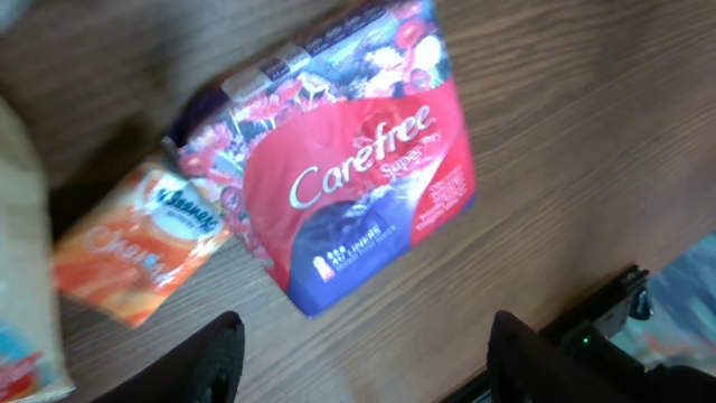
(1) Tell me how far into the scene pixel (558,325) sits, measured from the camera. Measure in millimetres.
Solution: Approx. 446 mm.
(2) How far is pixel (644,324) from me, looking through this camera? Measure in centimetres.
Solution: Approx. 92.1 cm.
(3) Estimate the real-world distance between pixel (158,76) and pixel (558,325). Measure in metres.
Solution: Approx. 0.487 m.
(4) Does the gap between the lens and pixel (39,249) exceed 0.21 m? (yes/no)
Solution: No.
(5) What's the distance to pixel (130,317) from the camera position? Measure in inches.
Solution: Approx. 7.1 in.
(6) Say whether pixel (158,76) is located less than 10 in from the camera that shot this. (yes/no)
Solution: Yes.
